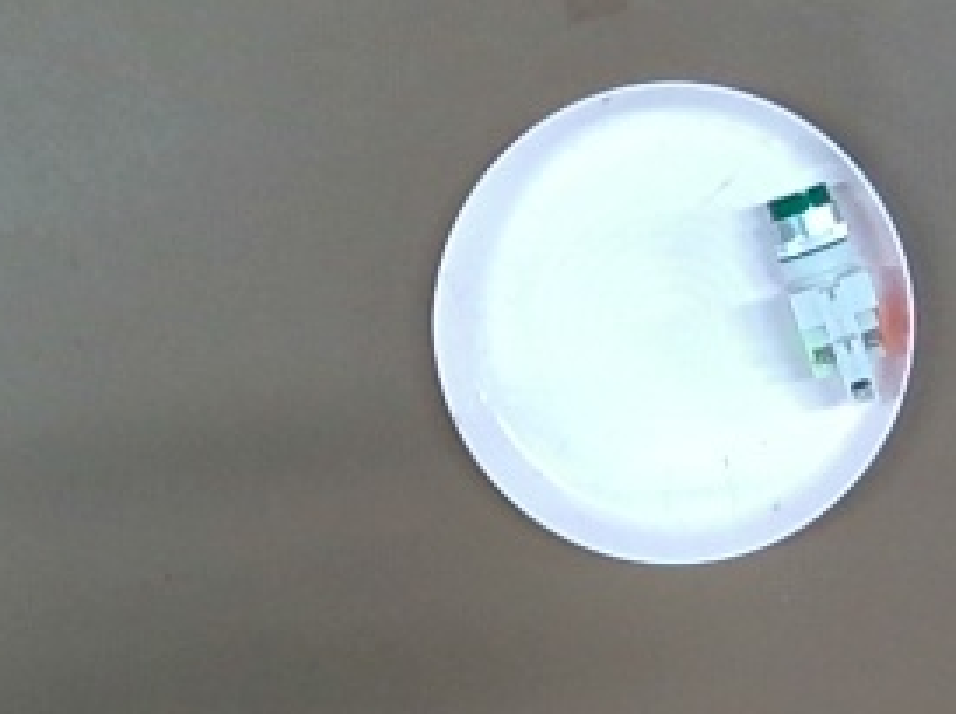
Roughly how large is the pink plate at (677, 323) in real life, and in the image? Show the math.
Actual span: about 18.8 cm
Edges: (505, 494), (846, 152)
Apparent span = sqrt((846 - 505)^2 + (494 - 152)^2) = 483 px
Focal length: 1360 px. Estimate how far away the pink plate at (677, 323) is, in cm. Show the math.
Distance = focal length * actual span / apparent span = 1360 * 18.8 / 483 = 52.9 cm
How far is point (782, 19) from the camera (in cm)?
50.7
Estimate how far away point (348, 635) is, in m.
0.577
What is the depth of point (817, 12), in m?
0.506
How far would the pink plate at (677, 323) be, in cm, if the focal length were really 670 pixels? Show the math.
Distance = focal length * actual span / apparent span = 670 * 18.8 / 483 = 26.1 cm
